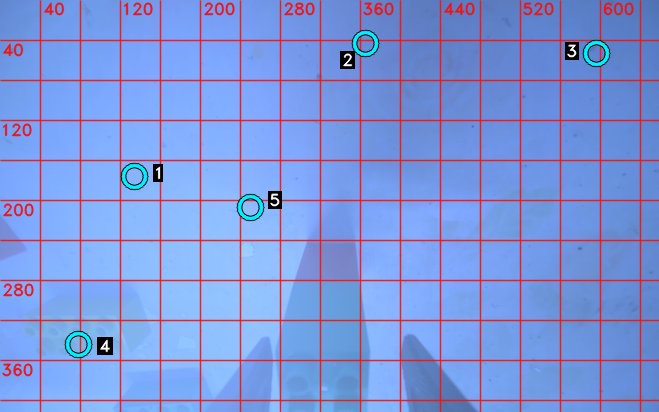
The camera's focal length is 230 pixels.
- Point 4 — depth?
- About 16.0 centimetres
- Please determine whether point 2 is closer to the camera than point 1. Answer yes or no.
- Yes
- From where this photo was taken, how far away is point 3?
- About 11.3 centimetres
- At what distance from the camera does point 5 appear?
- About 14.5 centimetres
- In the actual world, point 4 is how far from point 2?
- About 25.7 centimetres
